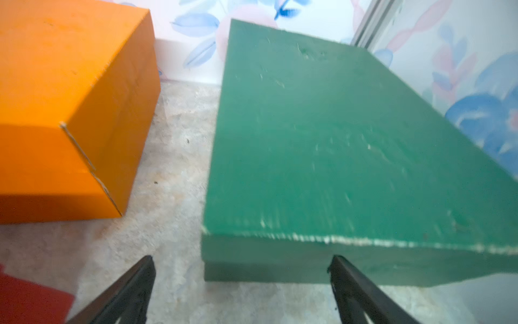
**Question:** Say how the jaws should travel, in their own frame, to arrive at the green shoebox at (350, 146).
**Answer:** Right by 7.9 centimeters; up by 3.5 centimeters; forward by 7.0 centimeters

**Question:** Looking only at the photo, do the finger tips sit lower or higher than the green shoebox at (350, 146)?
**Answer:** Lower

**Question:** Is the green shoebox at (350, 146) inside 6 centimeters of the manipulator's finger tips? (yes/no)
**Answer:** No

